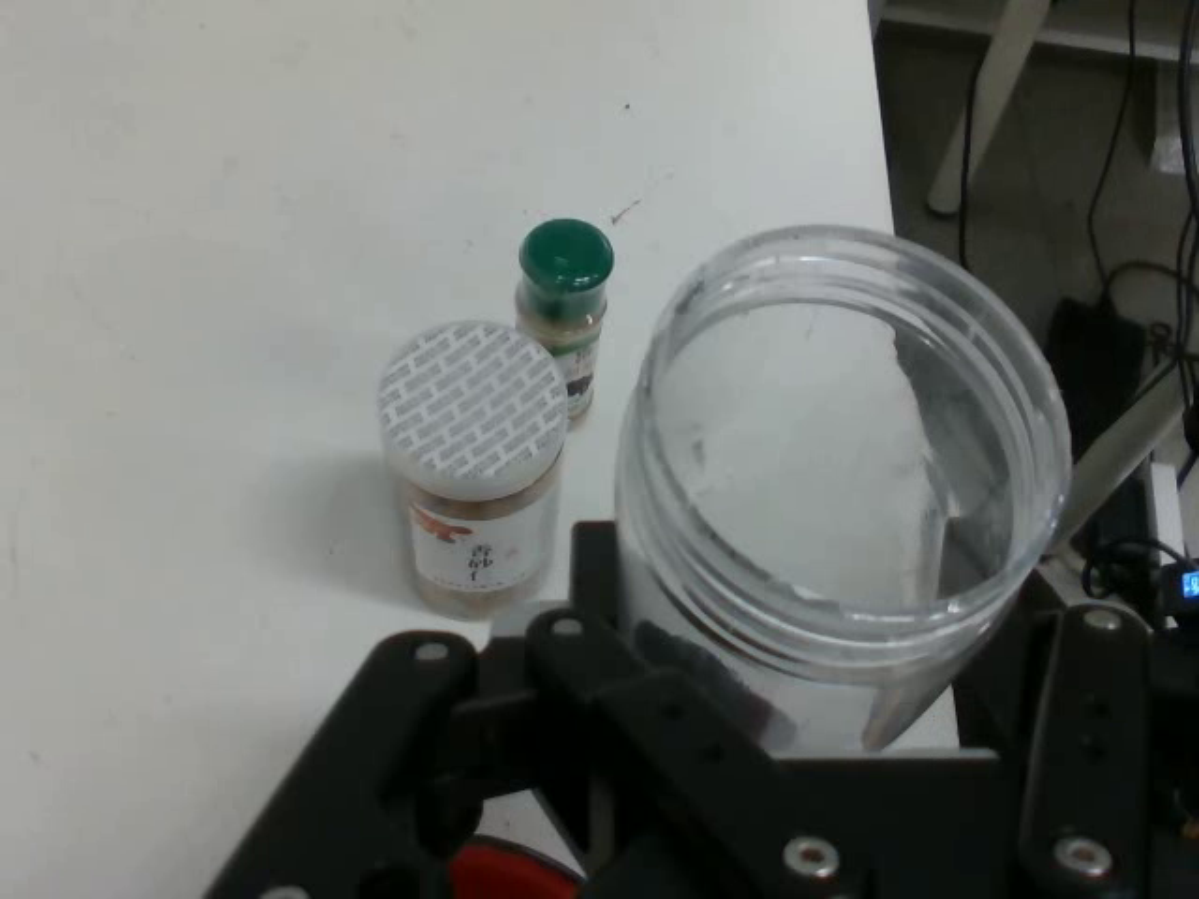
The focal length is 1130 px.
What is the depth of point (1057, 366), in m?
1.208
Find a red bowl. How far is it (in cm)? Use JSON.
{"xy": [501, 869], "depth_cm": 35.8}
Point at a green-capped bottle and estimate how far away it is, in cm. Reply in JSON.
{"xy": [564, 298], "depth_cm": 43.5}
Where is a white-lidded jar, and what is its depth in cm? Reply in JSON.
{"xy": [474, 471], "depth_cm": 36.4}
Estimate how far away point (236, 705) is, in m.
0.437
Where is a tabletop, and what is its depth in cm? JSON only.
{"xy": [223, 283], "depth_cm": 54.2}
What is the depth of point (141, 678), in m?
0.439
